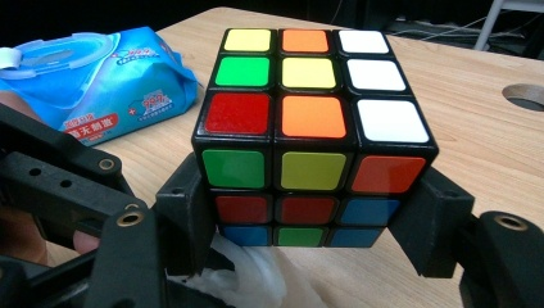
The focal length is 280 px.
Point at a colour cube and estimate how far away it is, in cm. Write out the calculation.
Location: (316, 146)
Edge pixels: (193, 135), (434, 139)
Size in the image = sqrt((434 - 193)^2 + (139 - 135)^2) = 241 px
Real size ≈ 5.6 cm
Distance from the camera = focal length * real size / size in the image = 280 * 5.6 / 241 = 6.5 cm
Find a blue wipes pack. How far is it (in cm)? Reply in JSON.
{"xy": [103, 85], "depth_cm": 25.2}
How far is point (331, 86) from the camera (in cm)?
7.4
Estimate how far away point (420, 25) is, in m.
1.82
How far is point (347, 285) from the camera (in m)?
0.16
